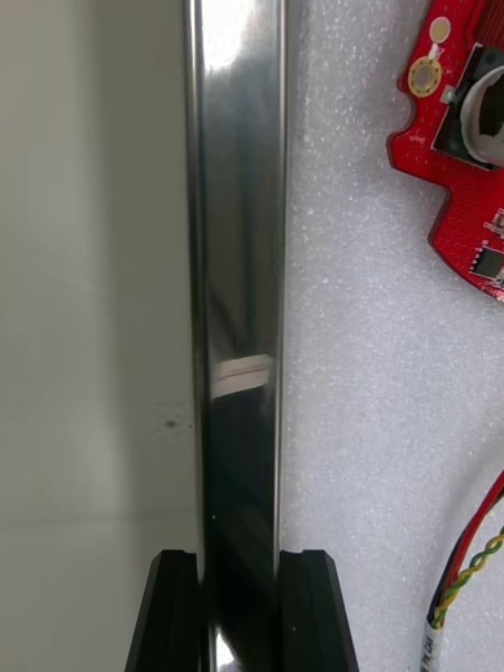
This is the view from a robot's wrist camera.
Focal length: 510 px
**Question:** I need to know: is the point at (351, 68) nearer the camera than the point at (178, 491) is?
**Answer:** yes

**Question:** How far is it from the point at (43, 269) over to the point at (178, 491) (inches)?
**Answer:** 2.5 in

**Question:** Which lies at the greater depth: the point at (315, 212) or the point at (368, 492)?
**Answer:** the point at (368, 492)

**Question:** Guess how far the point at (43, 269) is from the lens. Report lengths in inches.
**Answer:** 4.2 in

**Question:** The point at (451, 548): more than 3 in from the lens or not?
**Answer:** yes

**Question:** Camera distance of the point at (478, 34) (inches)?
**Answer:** 4.1 in

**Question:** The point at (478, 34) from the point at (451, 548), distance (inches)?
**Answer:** 5.4 in

